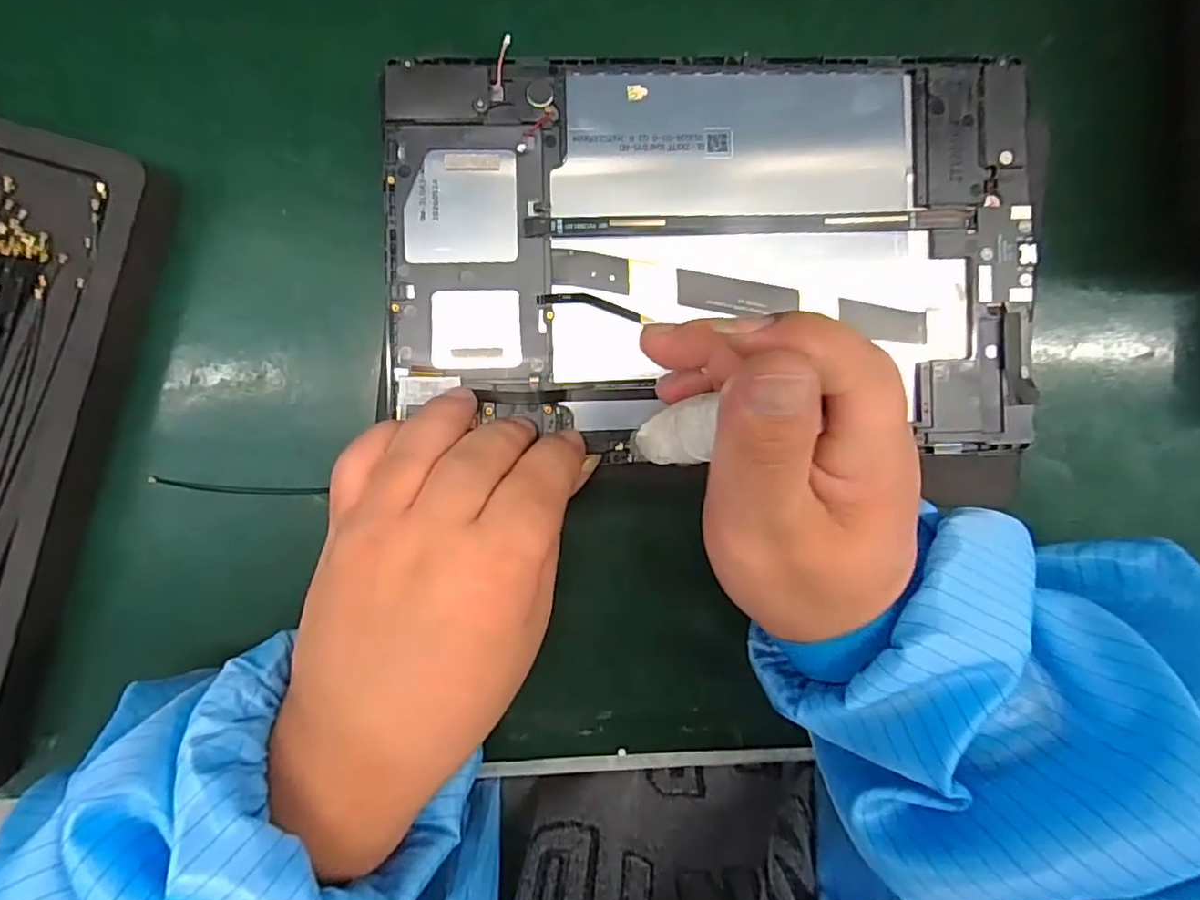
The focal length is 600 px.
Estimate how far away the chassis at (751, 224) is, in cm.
22.5
